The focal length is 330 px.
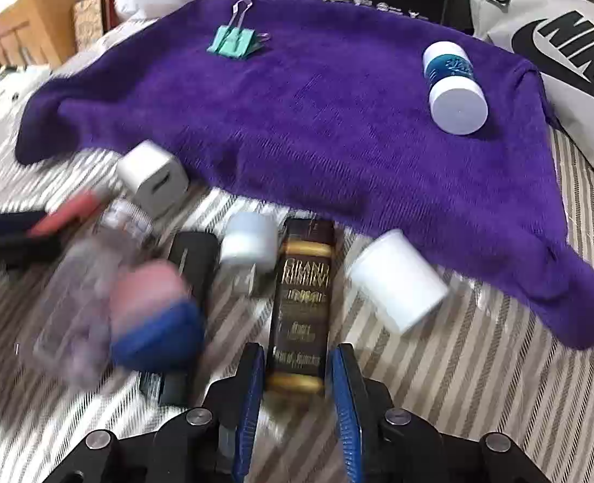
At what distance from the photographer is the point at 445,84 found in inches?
6.60

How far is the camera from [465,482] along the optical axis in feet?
0.182

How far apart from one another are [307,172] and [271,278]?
4.8 cm

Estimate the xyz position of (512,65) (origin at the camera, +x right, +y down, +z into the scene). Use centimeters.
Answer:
(17.0, -14.5, 19.8)

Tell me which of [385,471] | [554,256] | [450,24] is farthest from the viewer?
[450,24]

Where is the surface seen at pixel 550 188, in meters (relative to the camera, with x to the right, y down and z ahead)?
(0.120, -0.028, 0.123)

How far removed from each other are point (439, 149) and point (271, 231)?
0.377ft

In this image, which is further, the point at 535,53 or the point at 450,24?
the point at 450,24

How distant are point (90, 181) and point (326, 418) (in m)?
0.198

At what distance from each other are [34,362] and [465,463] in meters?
0.145

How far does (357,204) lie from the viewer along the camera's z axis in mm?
136

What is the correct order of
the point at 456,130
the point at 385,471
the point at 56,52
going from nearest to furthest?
the point at 385,471
the point at 456,130
the point at 56,52

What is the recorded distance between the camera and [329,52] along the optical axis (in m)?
0.246

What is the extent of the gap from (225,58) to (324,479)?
0.968 ft

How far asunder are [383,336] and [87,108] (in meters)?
0.219

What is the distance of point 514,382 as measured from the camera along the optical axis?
112 millimetres

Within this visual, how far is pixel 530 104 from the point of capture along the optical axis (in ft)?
0.553

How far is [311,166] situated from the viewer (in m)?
0.132

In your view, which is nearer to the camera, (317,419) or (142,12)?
(317,419)

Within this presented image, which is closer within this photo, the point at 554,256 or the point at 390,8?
the point at 554,256

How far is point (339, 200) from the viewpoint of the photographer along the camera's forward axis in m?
0.139

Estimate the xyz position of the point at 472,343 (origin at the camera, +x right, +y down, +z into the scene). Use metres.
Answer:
(0.076, 0.042, 0.124)

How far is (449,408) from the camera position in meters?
0.110
